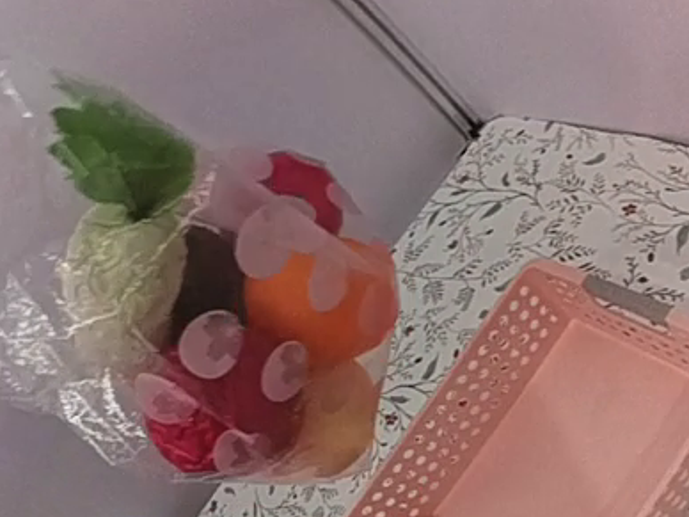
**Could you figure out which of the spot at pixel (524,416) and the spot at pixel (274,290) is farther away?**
the spot at pixel (524,416)

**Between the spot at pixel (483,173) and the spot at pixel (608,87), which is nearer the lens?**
the spot at pixel (608,87)

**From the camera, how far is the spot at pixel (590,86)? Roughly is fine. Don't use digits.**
five hundred seventy-two millimetres

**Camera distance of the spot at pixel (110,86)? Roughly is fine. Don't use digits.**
six hundred forty-two millimetres

